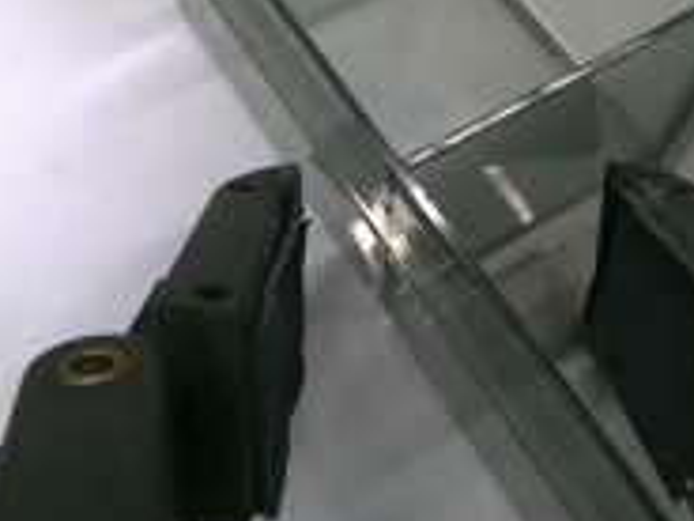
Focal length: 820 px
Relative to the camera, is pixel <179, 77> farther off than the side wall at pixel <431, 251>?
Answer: yes
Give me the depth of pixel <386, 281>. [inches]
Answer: I'd estimate 4.1 inches.
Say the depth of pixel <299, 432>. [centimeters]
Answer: Around 10.5 centimeters.
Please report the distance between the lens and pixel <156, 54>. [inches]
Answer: It's roughly 5.1 inches from the lens.
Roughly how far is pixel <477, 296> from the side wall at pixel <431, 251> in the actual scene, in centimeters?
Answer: 0.6 centimeters
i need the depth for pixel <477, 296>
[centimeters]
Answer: Approximately 6.8 centimeters.
